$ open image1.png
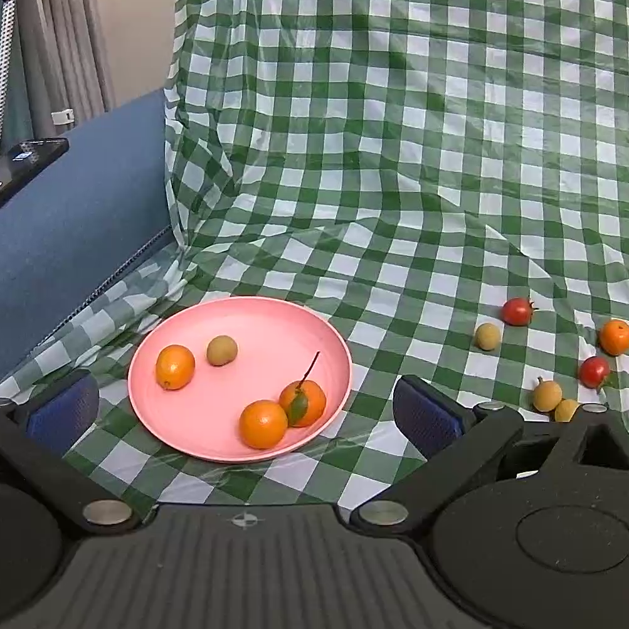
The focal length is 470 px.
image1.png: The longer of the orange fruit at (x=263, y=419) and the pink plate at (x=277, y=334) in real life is the pink plate.
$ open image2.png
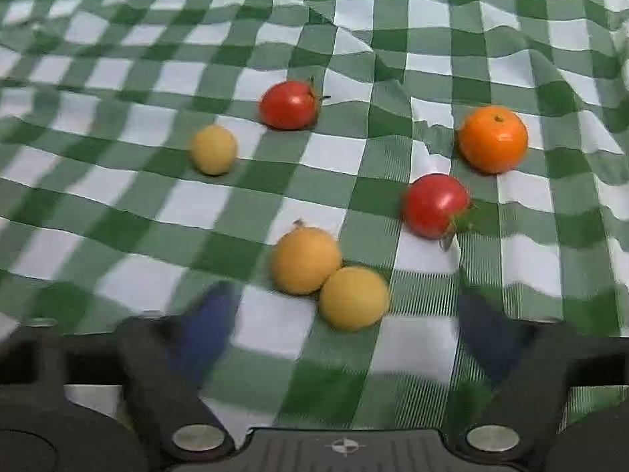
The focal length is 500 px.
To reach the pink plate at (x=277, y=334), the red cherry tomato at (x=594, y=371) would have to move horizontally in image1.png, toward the left.
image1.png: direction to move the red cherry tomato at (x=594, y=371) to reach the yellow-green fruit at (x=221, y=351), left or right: left
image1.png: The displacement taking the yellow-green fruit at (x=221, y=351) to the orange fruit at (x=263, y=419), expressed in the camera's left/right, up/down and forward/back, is 3.6 cm to the right, 3.9 cm down and 7.9 cm back.
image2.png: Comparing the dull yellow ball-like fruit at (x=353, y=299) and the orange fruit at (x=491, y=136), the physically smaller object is the dull yellow ball-like fruit.
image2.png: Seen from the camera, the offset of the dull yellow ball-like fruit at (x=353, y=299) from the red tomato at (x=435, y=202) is 3.8 cm to the left, 3.4 cm down and 4.2 cm back.
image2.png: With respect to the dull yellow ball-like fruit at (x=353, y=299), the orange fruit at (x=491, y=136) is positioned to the right in the frame.
